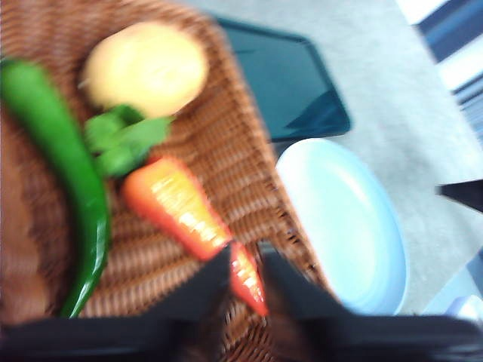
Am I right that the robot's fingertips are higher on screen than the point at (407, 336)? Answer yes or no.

Yes.

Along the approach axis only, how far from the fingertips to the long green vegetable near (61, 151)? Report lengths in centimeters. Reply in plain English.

Measured along the approach axis, the fingertips are short of the long green vegetable near (61, 151) by 9.2 centimeters.

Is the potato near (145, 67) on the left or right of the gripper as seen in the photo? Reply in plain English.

With the gripper as reference, the potato near (145, 67) sits to the left.

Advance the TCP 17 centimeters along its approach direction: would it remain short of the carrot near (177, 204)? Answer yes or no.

no

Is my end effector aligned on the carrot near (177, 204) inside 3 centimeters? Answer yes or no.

no

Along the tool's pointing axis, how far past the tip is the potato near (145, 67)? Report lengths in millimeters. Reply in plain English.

To be level with the potato near (145, 67), the gripper must still advance 133 millimeters.

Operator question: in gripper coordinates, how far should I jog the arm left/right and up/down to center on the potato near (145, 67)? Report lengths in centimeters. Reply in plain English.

Aligning the claw with the potato near (145, 67) in gripper coordinates takes 6.8 centimeters to the left and 6.2 centimeters up.

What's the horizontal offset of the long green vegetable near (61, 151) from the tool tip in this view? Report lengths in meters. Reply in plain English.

Seen from the wrist camera, the long green vegetable near (61, 151) is offset from the fingertips by 0.111 meters to the left.

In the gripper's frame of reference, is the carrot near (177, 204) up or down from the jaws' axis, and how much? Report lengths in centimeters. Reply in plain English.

The up/down offset of the carrot near (177, 204) from the tool axis, in the gripper's frame, is 2.3 centimeters down.

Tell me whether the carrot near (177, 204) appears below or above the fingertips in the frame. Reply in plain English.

In the frame, the carrot near (177, 204) is above the fingertips.

